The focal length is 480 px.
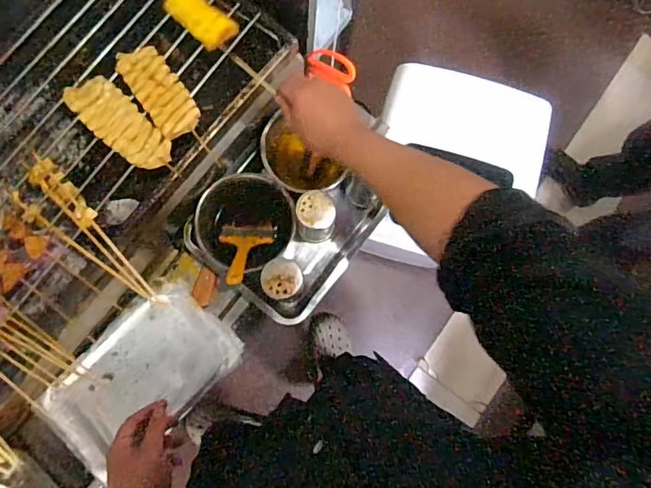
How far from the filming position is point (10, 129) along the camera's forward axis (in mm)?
752

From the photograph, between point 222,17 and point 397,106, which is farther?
point 397,106

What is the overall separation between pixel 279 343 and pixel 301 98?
1.087 m

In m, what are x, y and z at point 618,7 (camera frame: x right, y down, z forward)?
(1.163, -0.947, 1.896)

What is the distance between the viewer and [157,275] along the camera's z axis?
0.854 meters

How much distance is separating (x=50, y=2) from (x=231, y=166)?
37.0 cm

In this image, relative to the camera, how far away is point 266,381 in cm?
154.4

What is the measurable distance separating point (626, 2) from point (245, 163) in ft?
6.175

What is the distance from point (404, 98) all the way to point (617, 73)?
137.5 centimetres

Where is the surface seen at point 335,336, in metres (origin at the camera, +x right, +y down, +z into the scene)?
(0.028, 0.299, 1.603)

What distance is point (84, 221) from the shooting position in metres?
0.657

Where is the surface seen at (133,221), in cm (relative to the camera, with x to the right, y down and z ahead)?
(-28.9, -3.5, 71.6)

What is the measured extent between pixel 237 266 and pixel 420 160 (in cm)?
34.1

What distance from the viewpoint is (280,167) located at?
85.8 cm

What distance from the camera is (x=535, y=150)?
1.029 meters

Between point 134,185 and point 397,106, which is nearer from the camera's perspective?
point 134,185

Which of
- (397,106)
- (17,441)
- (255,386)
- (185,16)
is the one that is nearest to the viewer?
(185,16)

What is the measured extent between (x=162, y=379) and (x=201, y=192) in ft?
1.077

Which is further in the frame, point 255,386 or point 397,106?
point 255,386

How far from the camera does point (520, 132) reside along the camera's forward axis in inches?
40.44

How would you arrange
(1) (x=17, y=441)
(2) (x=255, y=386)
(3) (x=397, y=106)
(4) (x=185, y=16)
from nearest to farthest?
(4) (x=185, y=16) < (1) (x=17, y=441) < (3) (x=397, y=106) < (2) (x=255, y=386)

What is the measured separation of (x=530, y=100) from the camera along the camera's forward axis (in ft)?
3.389

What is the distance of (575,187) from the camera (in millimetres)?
1780
